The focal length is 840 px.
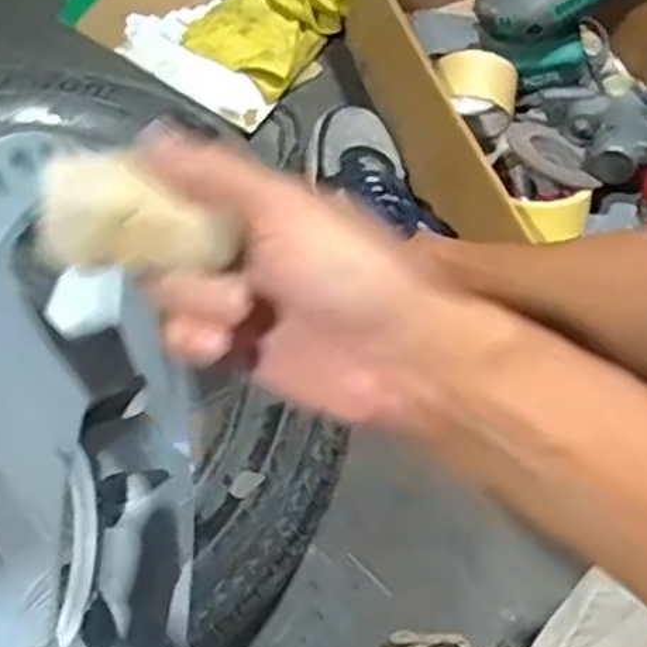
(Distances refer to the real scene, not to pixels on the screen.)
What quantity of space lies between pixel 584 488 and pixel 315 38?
716 millimetres

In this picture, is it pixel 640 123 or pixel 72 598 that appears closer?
pixel 72 598

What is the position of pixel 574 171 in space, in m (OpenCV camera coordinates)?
(0.230, -0.140, 0.791)

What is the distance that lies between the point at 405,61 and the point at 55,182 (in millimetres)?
536

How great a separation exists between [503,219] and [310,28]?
34.7cm

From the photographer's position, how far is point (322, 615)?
0.710 m

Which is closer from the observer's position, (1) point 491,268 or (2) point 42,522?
(2) point 42,522

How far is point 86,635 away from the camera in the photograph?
0.441 m

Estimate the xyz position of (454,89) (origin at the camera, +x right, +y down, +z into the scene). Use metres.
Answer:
(0.122, -0.218, 0.795)

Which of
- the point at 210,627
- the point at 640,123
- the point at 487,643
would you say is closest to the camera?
the point at 210,627

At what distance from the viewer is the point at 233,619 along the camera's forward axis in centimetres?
59.4

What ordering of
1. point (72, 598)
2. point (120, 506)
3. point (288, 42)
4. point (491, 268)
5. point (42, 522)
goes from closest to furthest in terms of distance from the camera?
point (42, 522), point (72, 598), point (120, 506), point (491, 268), point (288, 42)

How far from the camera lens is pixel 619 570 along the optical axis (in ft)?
1.039

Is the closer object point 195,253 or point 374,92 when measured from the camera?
point 195,253

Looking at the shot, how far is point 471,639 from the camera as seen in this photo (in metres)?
0.712

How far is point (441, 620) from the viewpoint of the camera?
0.715 m

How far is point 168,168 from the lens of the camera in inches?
12.08

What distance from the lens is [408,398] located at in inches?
11.54

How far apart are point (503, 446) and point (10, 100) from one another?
567 mm

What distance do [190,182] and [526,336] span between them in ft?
0.430

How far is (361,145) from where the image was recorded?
31.43 inches

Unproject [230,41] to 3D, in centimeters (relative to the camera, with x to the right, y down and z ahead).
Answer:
(-10.2, -30.7, 91.5)

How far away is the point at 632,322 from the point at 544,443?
0.312 metres
